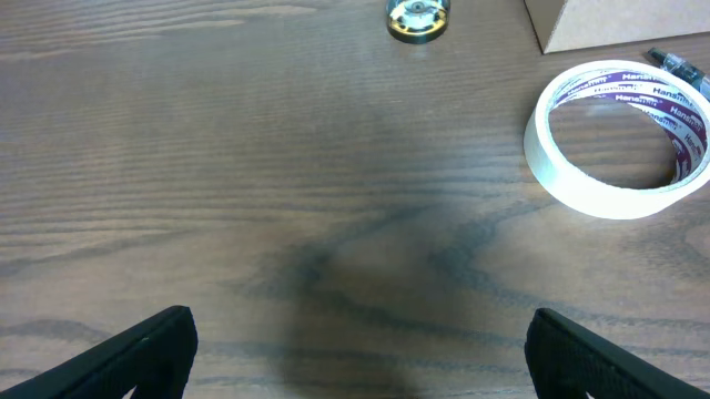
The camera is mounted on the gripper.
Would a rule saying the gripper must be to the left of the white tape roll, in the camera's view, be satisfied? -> Yes.
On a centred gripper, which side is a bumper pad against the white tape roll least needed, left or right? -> Left.
